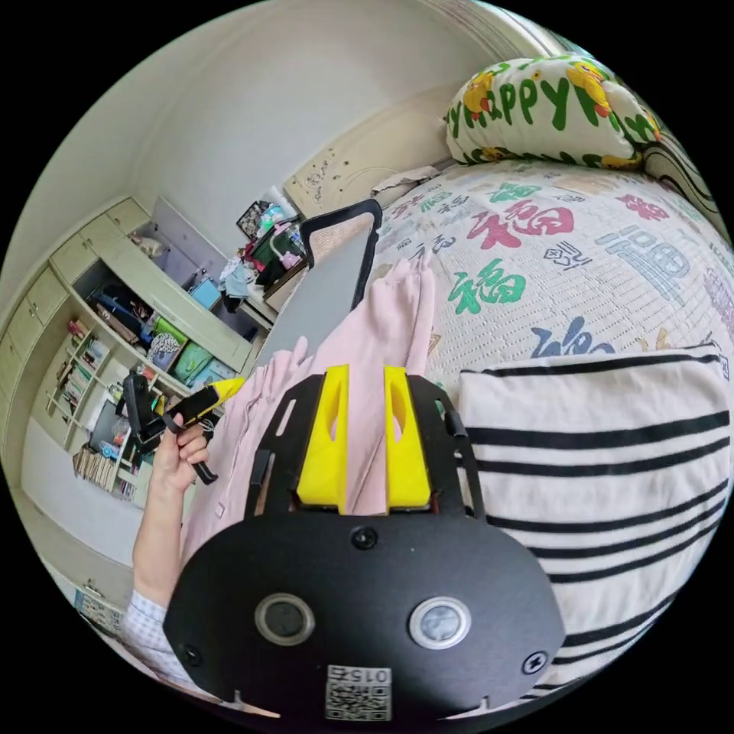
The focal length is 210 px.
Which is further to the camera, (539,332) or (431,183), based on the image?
(431,183)

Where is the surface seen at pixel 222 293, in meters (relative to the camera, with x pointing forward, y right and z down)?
(1.763, -1.438, -0.747)

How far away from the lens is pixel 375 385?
0.320 meters

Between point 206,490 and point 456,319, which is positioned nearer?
point 456,319

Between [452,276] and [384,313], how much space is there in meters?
0.149

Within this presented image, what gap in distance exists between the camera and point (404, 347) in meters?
0.325

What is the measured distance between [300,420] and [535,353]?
230 millimetres

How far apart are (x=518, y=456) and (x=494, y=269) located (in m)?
0.289

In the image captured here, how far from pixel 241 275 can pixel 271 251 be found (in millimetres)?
394

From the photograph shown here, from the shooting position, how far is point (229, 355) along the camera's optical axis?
7.492ft

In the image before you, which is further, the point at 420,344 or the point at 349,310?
the point at 349,310

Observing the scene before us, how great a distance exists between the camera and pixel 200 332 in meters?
2.005

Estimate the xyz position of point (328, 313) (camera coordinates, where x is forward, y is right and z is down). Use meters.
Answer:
(0.585, -0.110, -0.159)

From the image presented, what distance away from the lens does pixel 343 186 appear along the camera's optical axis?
4.607 ft

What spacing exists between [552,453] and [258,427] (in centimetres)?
49.3

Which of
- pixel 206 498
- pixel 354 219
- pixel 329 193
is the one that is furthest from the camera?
pixel 329 193

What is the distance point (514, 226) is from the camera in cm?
31.5

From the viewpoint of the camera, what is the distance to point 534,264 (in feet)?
0.796

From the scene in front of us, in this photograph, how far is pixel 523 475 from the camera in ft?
0.406

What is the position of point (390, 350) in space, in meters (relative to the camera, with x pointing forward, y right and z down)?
(0.343, 0.037, -0.031)

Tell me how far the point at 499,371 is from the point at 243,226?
8.690ft

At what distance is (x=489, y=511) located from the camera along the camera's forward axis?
0.124 meters

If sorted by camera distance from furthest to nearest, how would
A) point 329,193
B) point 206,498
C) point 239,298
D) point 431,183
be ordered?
point 239,298 > point 329,193 > point 431,183 > point 206,498
